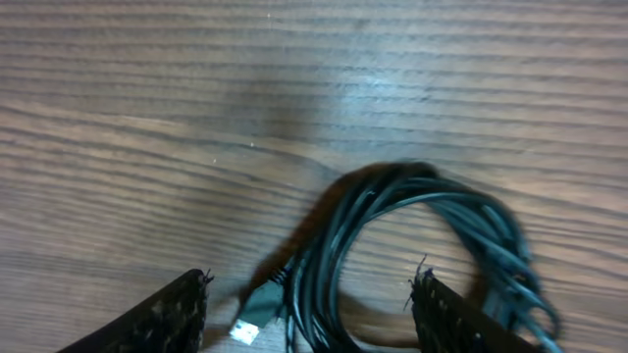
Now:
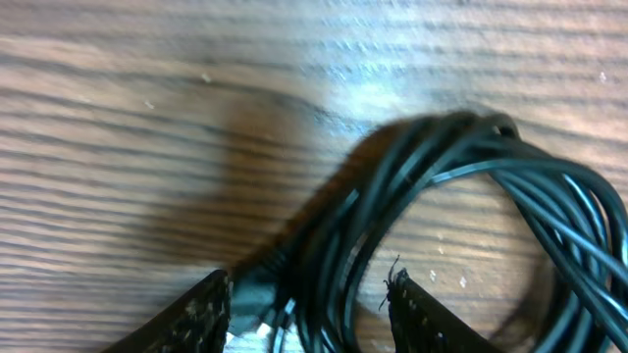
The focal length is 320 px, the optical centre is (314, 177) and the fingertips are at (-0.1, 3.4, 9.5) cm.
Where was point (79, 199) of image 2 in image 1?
[166, 218]
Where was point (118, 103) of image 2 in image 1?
[195, 159]
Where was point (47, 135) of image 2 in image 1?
[150, 177]
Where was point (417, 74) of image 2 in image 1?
[393, 146]
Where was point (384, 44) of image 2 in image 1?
[370, 126]
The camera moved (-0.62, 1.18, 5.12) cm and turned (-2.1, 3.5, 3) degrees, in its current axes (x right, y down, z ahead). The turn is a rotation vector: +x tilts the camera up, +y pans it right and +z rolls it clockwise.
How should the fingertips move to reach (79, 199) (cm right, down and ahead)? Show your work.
Same point in image 1: (166, 218)
Lens distortion: small
Corrected for the turn = (166, 218) rotated by (2.1, -3.5, -3) degrees = (144, 216)
Disparity in x = 144 - 79 = 65 px
Pixels from centre = 144 - 314 = -170 px
Depth = (focal length * move right - pixels from centre * move ahead) / disparity = (320 * (-0.62) - (-170) * 5.12) / 65 = (-198.4 - (-870.4)) / 65 = 672 / 65 = 10.3 cm
Right of the camera = (x - centre x) * depth / focal length = (79 - 314) * 10.3 / 320 = -7.6 cm
Down from the camera = (y - centre y) * depth / focal length = (199 - 177) * 10.3 / 320 = 0.7 cm
From the fingertips = (right, down, depth) - fingertips = (-7.6, 0.7, 10.3) - (-0.1, 3.4, 9.5) = (-7.5, -2.7, 0.8) cm
Between the fingers? no
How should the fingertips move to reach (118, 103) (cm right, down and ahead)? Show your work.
Same point in image 1: (195, 159)
Lens distortion: small
Corrected for the turn = (195, 159) rotated by (2.1, -3.5, -3) degrees = (171, 154)
Disparity in x = 171 - 118 = 53 px
Pixels from centre = 171 - 314 = -143 px
Depth = (focal length * move right - pixels from centre * move ahead) / disparity = (320 * (-0.62) - (-143) * 5.12) / 53 = (-198.4 - (-732.16)) / 53 = 533.76 / 53 = 10.1 cm
Right of the camera = (x - centre x) * depth / focal length = (118 - 314) * 10.1 / 320 = -6.2 cm
Down from the camera = (y - centre y) * depth / focal length = (103 - 177) * 10.1 / 320 = -2.3 cm
From the fingertips = (right, down, depth) - fingertips = (-6.2, -2.3, 10.1) - (-0.1, 3.4, 9.5) = (-6.1, -5.7, 0.6) cm
Between the fingers? no
